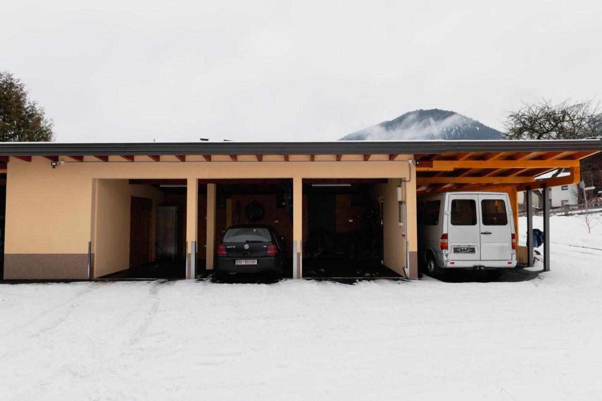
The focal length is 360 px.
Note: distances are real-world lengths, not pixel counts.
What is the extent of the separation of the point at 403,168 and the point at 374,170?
68cm

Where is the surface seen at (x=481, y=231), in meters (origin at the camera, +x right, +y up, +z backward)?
(3.97, -0.69, -7.93)

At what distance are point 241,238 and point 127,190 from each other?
4.40m

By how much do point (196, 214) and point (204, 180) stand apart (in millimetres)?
1836

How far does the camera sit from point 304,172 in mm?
8477

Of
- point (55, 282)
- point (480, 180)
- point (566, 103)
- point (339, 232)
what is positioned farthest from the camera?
point (566, 103)

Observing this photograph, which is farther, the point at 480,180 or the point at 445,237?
the point at 480,180

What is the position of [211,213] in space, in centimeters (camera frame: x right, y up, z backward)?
(-251, -36, -1007)

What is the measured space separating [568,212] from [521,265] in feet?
73.6

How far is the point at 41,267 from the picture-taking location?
26.9 ft

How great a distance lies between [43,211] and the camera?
8.24 m

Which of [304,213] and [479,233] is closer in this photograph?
[479,233]

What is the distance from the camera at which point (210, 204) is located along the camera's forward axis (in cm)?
1020

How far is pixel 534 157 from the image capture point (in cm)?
870

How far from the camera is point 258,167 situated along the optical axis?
27.7 feet

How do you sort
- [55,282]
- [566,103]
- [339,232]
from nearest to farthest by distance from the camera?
1. [55,282]
2. [339,232]
3. [566,103]

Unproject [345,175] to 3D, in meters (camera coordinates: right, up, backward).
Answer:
(1.05, 0.59, -8.41)

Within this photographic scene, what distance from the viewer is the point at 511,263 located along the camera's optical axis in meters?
7.86

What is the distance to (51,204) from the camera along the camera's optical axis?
824 centimetres

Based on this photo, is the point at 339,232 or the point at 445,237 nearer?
the point at 445,237

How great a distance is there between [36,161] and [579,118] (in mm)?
30352

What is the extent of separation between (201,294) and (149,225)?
20.8 ft

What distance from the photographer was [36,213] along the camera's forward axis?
8.24 metres
